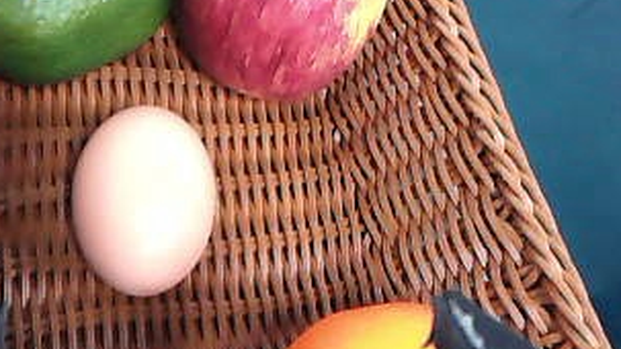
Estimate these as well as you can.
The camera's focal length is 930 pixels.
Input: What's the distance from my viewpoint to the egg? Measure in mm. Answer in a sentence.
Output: From the lens, the egg is about 270 millimeters away.
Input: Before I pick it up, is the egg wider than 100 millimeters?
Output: No
